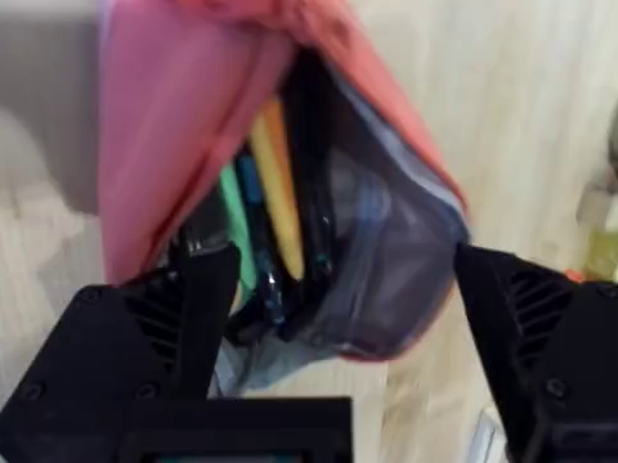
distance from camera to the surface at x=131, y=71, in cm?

19.1cm or so.

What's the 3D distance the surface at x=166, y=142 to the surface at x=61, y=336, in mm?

~76mm

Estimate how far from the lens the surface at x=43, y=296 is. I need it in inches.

It's 9.2in away.

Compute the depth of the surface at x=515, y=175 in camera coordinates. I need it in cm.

Maybe 33.7cm.

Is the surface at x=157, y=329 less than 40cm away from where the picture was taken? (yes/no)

yes

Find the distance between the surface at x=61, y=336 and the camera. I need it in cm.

About 16.9cm from the camera.

